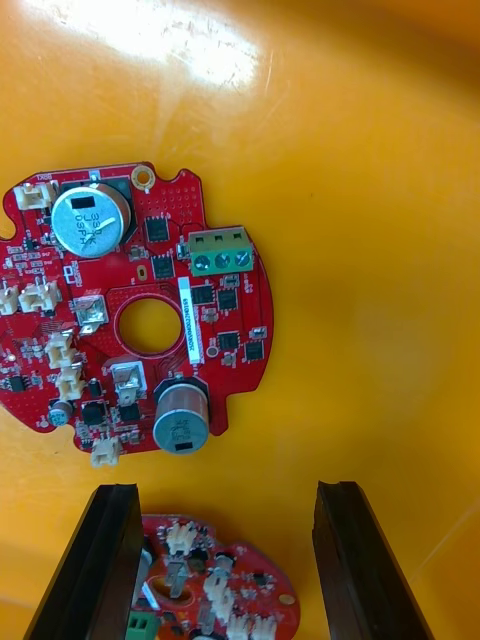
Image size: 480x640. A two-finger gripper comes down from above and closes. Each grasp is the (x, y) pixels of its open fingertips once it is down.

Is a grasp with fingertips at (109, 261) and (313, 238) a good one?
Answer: No

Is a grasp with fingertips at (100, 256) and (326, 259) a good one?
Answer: No

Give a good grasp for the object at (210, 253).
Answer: [[214, 191], [219, 303]]

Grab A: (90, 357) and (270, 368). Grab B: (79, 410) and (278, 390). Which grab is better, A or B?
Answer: B

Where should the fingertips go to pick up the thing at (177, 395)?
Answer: [[119, 408], [240, 409]]

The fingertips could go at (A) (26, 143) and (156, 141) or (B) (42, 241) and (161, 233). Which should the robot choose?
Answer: B

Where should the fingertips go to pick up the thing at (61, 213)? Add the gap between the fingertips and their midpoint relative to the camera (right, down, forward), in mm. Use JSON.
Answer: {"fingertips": [[48, 147], [143, 278]], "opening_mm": 39, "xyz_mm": [-33, -24, 100]}

